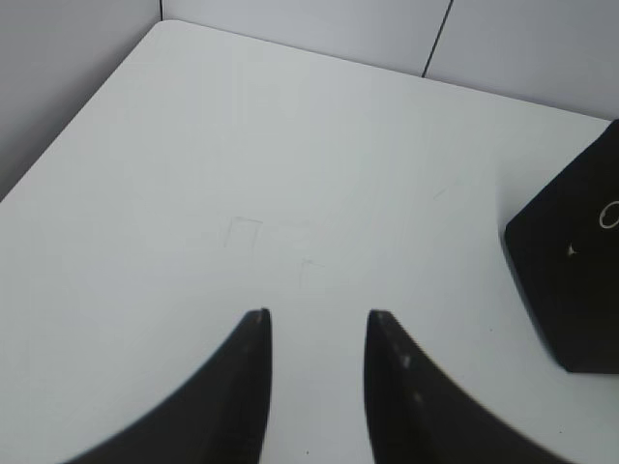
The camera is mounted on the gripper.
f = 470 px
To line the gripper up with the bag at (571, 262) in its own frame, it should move 19.9 cm right and 9.1 cm down.
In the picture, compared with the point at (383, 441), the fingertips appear higher.
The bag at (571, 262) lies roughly 32.5 cm from the fingertips.
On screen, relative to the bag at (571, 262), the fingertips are lower.
